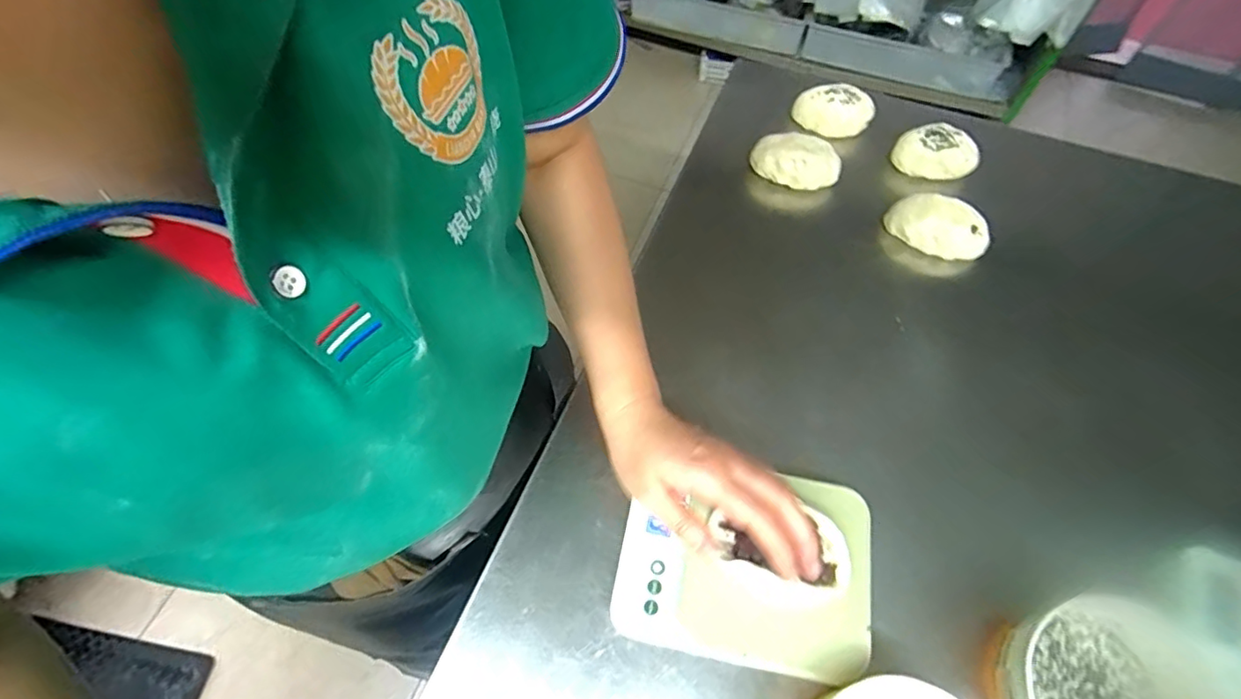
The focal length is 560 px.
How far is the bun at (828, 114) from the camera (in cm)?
68.8
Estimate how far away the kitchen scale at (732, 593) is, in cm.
43.6
